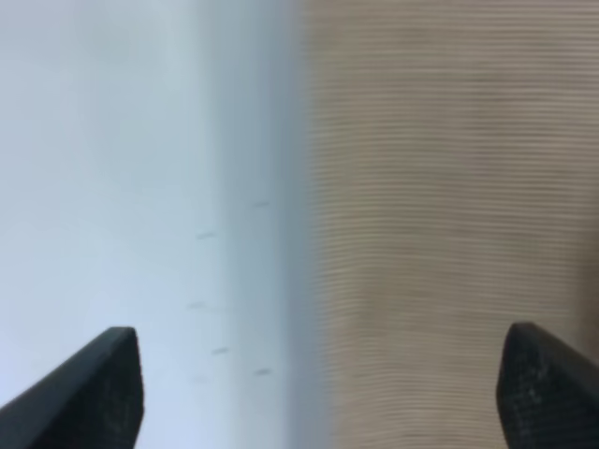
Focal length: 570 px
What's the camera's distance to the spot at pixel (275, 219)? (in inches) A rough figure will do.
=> The spot at pixel (275, 219) sits about 10 inches away.
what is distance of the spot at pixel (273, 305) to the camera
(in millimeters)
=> Estimated at 270 millimeters.
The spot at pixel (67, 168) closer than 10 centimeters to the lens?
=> No
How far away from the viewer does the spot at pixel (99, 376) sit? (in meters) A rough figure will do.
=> Close to 0.10 meters.
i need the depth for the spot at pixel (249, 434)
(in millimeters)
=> Looks like 289 millimeters.
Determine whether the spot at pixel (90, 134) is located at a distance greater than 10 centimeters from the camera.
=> Yes
